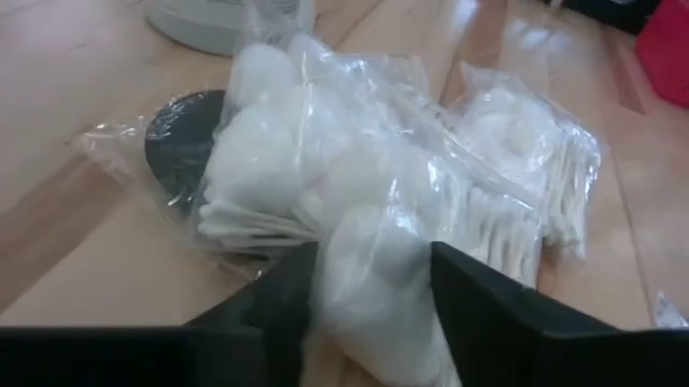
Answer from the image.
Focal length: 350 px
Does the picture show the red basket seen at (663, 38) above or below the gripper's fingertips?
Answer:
above
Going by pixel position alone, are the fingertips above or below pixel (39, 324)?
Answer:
above
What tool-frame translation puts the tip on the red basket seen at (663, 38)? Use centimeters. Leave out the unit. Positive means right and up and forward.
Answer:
30.2, 8.6, 27.9
